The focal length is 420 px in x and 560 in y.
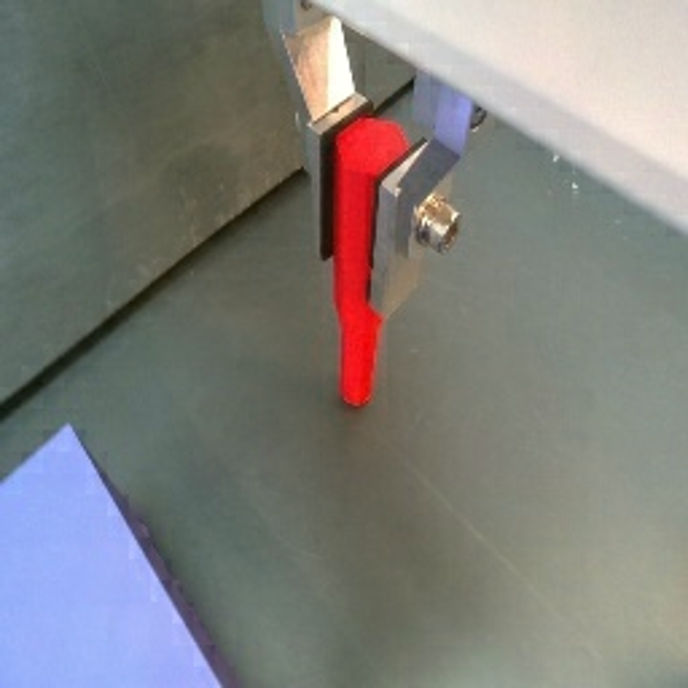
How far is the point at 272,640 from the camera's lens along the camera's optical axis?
154 millimetres

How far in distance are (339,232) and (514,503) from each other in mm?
115

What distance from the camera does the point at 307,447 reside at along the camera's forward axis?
190 mm

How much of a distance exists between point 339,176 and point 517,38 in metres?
0.074

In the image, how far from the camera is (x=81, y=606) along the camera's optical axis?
0.109m

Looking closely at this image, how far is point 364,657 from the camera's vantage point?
15.1 centimetres

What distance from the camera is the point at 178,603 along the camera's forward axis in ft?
0.400

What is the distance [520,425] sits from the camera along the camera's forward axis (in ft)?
0.640

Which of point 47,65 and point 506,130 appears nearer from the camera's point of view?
point 47,65

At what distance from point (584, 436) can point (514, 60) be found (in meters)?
0.171

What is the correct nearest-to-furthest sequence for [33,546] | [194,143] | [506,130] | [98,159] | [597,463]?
[33,546], [597,463], [98,159], [194,143], [506,130]

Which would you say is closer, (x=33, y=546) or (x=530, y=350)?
(x=33, y=546)

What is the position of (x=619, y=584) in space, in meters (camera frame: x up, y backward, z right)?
(-0.070, -0.163, 0.111)

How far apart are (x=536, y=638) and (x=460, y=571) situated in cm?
3.1

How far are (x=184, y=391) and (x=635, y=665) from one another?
0.202 m

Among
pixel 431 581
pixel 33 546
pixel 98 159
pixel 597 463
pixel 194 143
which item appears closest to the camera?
pixel 33 546

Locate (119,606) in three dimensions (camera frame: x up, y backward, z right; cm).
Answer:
(-5.1, -10.9, -5.7)

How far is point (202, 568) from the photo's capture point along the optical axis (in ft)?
0.543

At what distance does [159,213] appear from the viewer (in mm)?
228

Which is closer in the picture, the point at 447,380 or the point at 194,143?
the point at 447,380

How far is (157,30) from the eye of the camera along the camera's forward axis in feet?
0.741

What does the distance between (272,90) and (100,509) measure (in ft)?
0.702

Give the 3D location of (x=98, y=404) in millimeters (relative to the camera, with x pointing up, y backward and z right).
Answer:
(-21, -201, -114)
